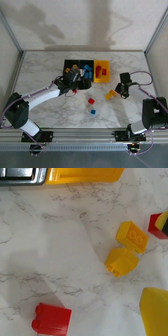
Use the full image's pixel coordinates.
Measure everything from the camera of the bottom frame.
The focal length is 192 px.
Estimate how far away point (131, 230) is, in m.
0.294
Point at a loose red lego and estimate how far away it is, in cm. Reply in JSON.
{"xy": [52, 320], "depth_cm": 22.1}
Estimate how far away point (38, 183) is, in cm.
21.5
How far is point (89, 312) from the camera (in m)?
0.266
